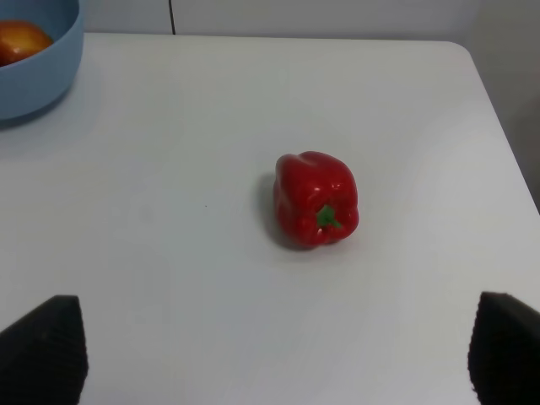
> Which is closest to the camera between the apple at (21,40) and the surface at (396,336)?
surface at (396,336)
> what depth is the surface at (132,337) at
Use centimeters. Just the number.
39.8
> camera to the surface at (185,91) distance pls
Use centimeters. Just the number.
58.6
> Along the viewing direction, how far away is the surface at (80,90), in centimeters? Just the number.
58.1
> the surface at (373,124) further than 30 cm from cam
yes
